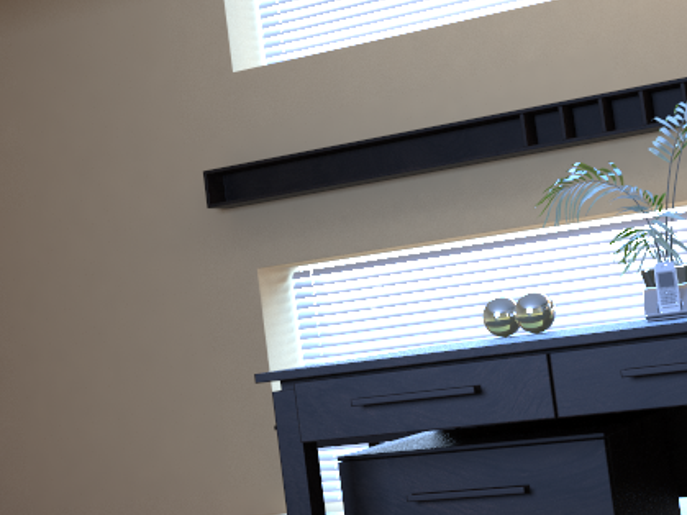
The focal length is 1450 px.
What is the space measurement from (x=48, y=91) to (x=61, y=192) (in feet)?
2.09

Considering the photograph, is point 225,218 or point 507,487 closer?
point 507,487

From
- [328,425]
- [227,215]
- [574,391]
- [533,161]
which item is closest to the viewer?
[574,391]

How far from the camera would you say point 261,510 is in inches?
329

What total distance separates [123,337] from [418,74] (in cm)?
245

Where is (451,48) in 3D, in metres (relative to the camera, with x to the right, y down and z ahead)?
(0.58, -1.12, 7.75)

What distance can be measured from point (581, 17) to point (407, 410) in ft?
15.9

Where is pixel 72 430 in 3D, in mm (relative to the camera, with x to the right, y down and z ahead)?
(-1646, 1054, 8985)

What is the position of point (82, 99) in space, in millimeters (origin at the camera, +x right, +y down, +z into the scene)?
(-1581, -963, 8919)

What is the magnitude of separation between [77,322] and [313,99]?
209 centimetres

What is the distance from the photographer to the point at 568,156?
7.45 m

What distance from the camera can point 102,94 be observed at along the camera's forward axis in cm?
885

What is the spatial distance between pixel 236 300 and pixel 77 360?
3.94ft

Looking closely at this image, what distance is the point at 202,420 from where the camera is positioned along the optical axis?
8.53 m

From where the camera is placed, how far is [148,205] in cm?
870

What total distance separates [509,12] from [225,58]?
1768 millimetres

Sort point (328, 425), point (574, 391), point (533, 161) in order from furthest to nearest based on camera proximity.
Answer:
point (533, 161)
point (328, 425)
point (574, 391)

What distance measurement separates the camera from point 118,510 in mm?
8825

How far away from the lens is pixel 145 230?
8709 millimetres

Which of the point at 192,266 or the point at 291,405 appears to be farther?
the point at 192,266

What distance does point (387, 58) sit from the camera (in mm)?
7938

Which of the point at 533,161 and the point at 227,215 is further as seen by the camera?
the point at 227,215

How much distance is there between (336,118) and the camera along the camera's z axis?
8.09m
